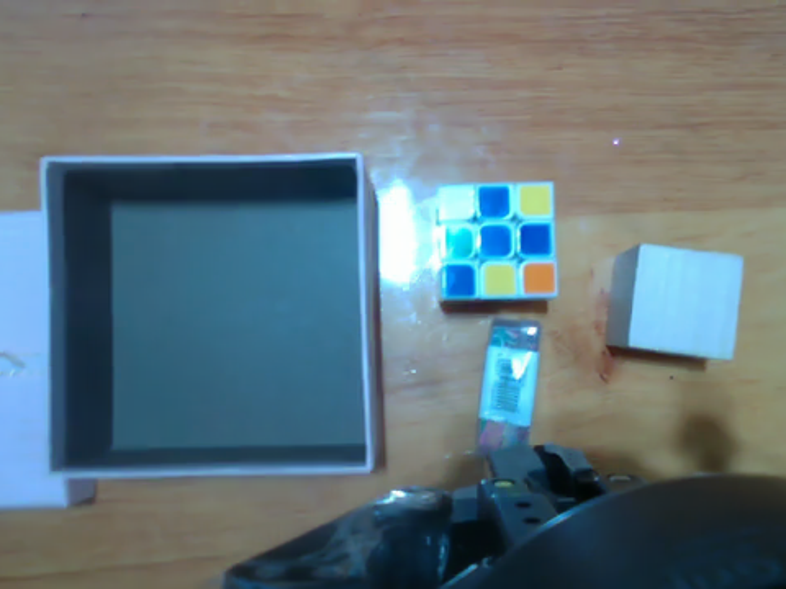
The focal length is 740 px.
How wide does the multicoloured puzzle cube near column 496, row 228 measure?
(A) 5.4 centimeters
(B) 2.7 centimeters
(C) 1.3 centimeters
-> A
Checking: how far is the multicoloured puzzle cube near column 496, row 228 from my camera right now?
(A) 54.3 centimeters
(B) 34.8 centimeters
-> B
